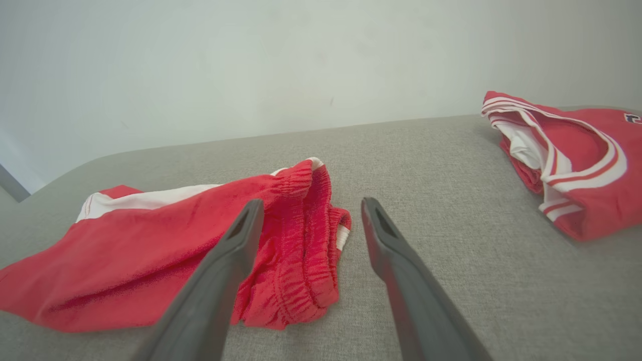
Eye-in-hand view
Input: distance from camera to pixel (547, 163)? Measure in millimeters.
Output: I'd say 175 mm.
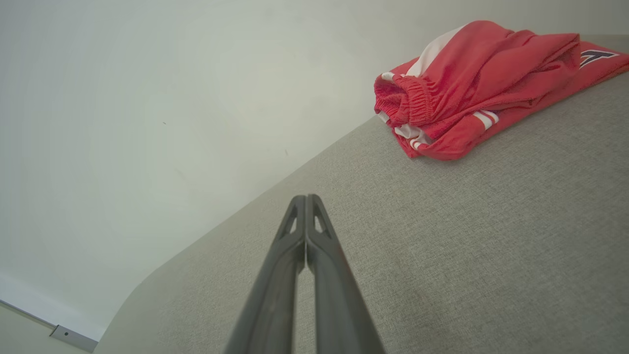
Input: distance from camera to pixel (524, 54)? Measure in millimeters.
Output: I'd say 202 mm.
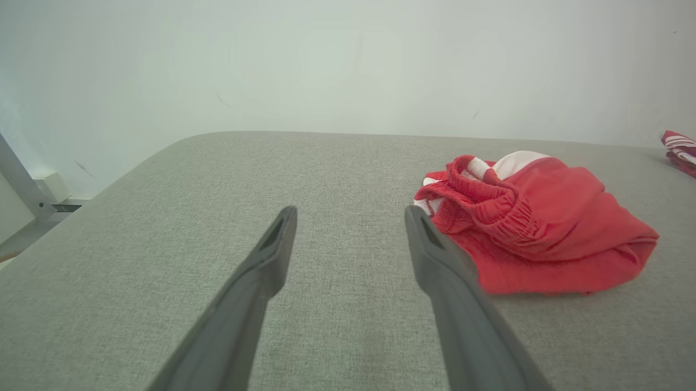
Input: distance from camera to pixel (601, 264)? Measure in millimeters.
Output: I'd say 187 mm.
